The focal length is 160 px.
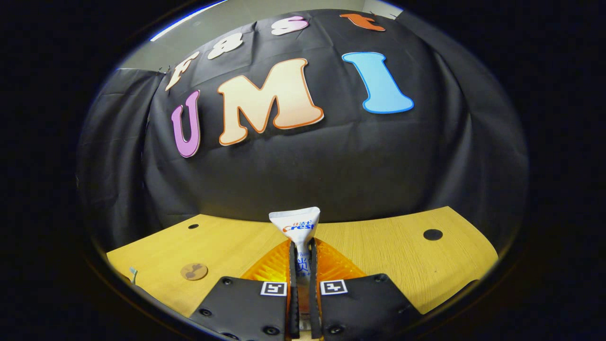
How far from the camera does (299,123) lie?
45.2 centimetres

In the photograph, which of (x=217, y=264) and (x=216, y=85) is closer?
(x=217, y=264)

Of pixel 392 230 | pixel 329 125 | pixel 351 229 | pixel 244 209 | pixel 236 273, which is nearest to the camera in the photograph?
pixel 236 273

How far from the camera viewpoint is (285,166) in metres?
0.482

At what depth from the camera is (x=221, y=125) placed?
497 millimetres

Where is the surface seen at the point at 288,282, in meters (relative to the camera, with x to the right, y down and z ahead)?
(-0.008, 0.072, 0.069)

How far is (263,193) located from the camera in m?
0.516

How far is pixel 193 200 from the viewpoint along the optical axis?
597mm

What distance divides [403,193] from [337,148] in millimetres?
272

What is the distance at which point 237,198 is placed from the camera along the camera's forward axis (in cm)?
54.1

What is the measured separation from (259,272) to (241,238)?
0.360 meters

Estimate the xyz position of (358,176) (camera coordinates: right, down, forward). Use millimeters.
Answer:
(168, 4, 436)

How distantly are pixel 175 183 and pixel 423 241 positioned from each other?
37.52 inches

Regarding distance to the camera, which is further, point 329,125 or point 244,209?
point 244,209

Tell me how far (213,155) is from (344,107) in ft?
1.695

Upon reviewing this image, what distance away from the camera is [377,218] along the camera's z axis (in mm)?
443

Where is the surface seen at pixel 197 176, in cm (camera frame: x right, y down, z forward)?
(-47.1, 0.6, 56.7)

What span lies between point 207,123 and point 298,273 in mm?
659

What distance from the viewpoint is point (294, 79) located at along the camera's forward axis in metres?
0.430

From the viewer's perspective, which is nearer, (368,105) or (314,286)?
(314,286)

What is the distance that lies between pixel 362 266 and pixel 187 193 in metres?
0.775

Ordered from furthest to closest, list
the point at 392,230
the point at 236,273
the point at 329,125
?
the point at 329,125 → the point at 392,230 → the point at 236,273

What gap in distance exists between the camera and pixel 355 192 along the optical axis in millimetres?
446
